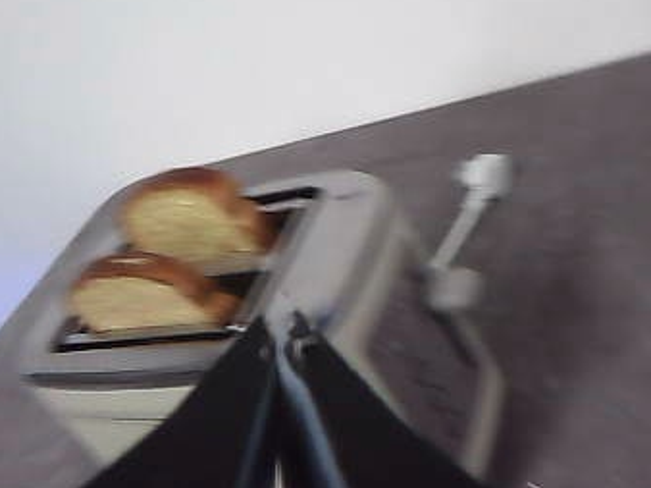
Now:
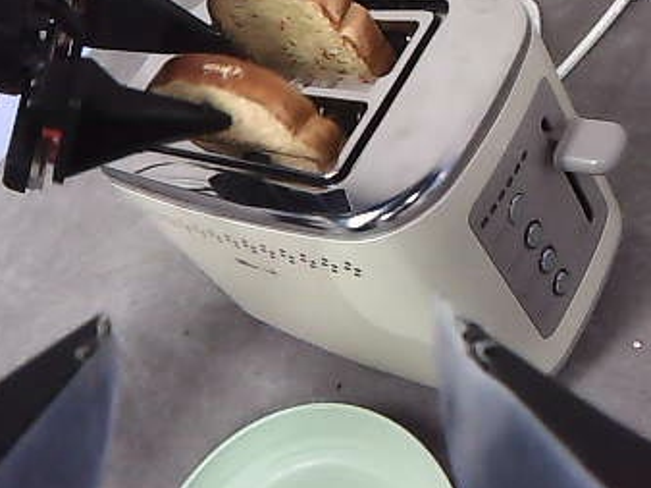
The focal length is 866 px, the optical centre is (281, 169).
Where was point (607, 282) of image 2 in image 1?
[498, 439]
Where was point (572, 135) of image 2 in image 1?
[437, 284]
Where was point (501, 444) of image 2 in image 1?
on the gripper
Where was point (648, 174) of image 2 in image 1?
[515, 344]
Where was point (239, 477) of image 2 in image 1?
out of view
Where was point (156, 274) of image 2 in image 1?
out of view
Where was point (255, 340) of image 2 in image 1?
out of view
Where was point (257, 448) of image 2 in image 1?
out of view
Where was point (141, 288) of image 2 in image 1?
out of view
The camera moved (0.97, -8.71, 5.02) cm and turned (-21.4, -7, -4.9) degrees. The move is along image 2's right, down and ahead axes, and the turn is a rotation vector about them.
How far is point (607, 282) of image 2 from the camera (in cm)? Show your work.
Match in image 1: (498, 439)
Lens distortion: small
Corrected for the turn = (498, 439) rotated by (21.4, 7, 4.9) degrees = (592, 133)
Parallax in y = 133 - 282 = -149 px
Pixels from centre = 133 - 169 = -36 px
Depth = (focal length * move down - pixels from centre * move ahead) / parallax = (866 * (-8.71) - (-36) * 5.02) / (-149) = (-7542.86 - (-180.72)) / (-149) = -7362.14 / (-149) = 49.4 cm
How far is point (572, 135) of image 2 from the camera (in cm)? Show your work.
Match in image 1: (437, 284)
Lens distortion: small
Corrected for the turn = (437, 284) rotated by (21.4, 7, 4.9) degrees = (558, -27)
Parallax in y = -27 - 135 = -162 px
Pixels from centre = -27 - 169 = -196 px
Depth = (focal length * move down - pixels from centre * move ahead) / parallax = (866 * (-8.71) - (-196) * 5.02) / (-162) = (-7542.86 - (-983.92)) / (-162) = -6558.94 / (-162) = 40.5 cm
